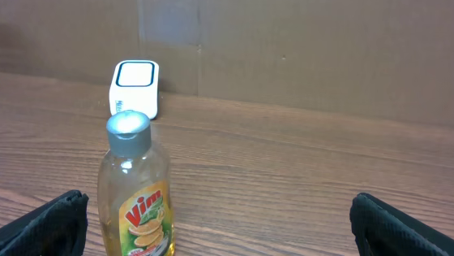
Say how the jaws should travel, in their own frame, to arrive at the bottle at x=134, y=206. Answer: 7.1 cm to the left; 8.3 cm down; 8.3 cm forward
